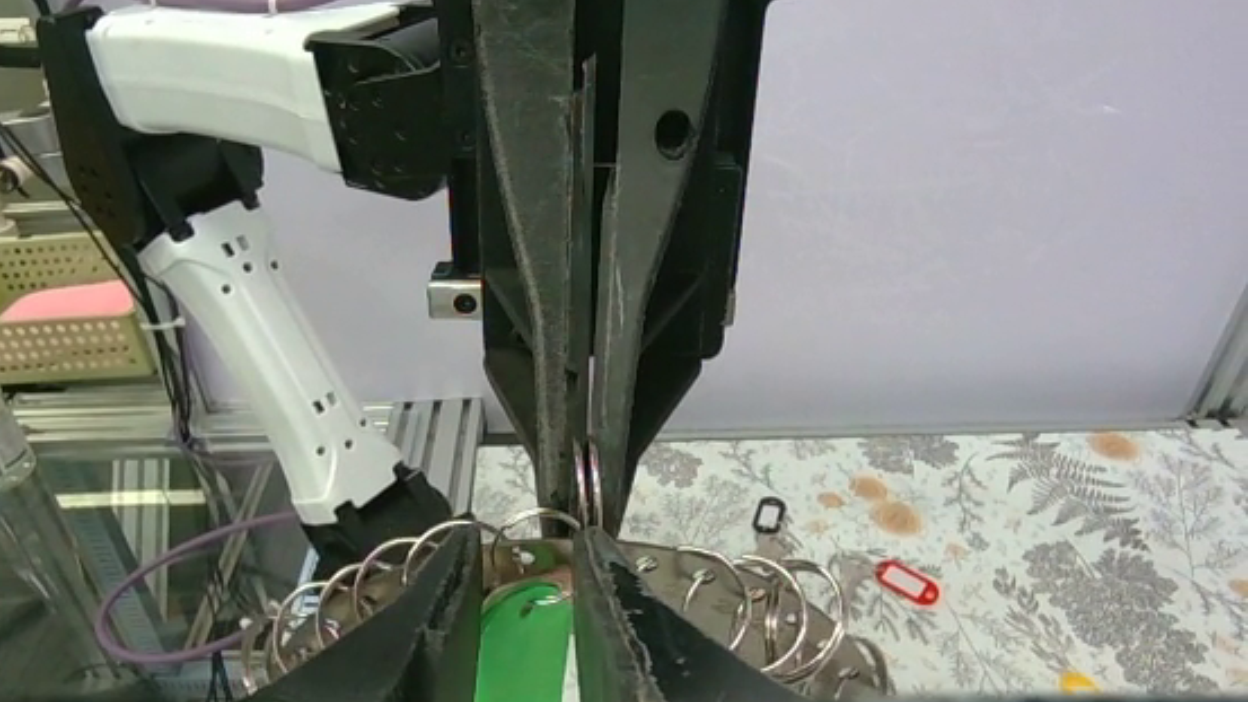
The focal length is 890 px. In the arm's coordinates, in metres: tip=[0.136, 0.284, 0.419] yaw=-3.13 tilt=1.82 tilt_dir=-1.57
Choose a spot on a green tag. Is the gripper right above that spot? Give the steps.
Green tag: at (529, 615)
Where the gripper would land: (533, 597)
Offset right in the picture ~ 0.000 m
Offset up in the picture ~ -0.004 m
Picture right, in the arm's axes = (cos(yaw), sin(yaw)) = (cos(-3.13), sin(-3.13)) = (-1.000, -0.012)
Picture up, in the arm's axes = (-sin(yaw), cos(yaw)) = (0.012, -1.000)
Move = offset right * picture right + offset up * picture up = 0.000 * (-1.000, -0.012) + (-0.004) * (0.012, -1.000) = (0.000, 0.004) m
Goal = tip + move = (0.136, 0.284) + (0.000, 0.004) = (0.136, 0.288) m
Distance to move = sqrt(0.000**2 + 0.004**2) = 0.004 m
Lined up (within 0.02 m)? 0.004 < 0.02, so yes
